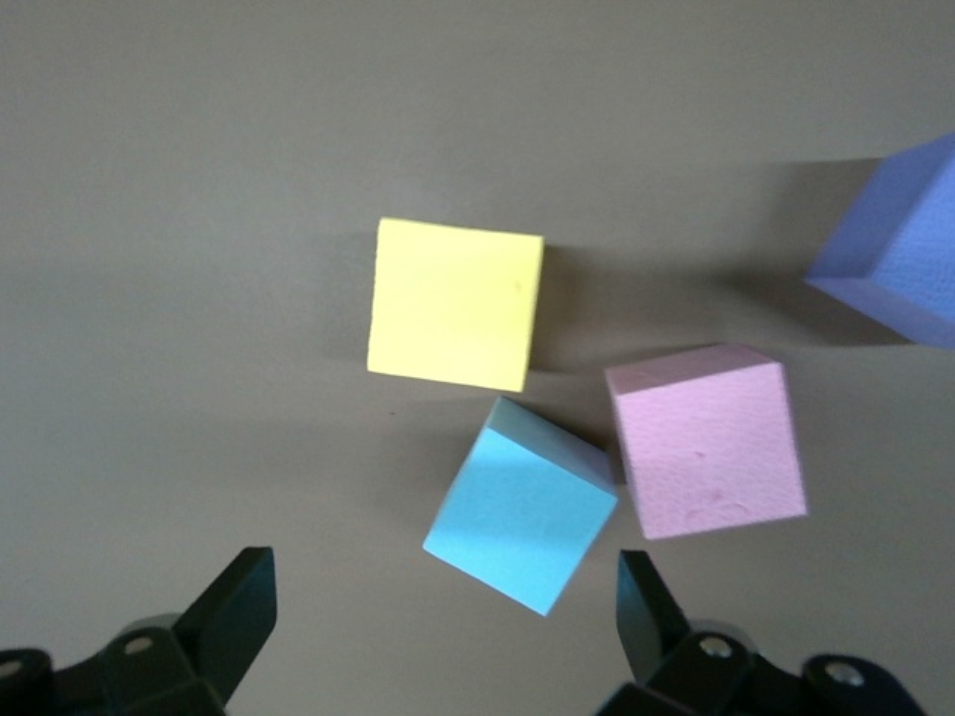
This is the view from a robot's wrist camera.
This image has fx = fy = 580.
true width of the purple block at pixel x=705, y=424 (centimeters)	6.1
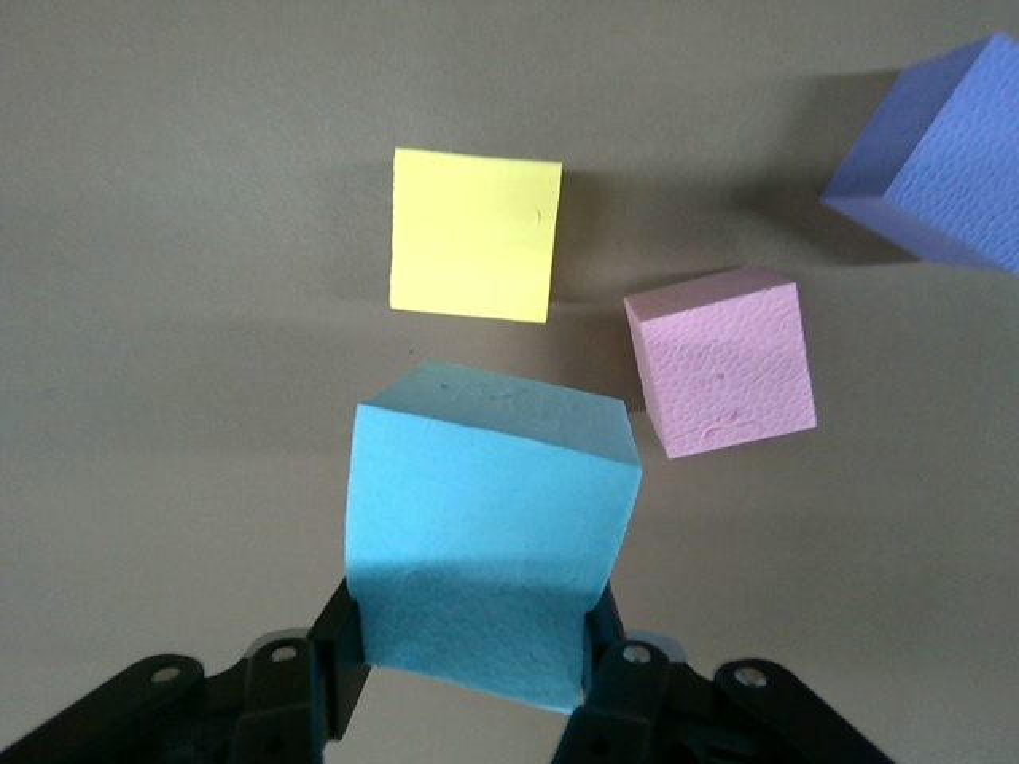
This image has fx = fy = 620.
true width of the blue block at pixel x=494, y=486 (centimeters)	5.6
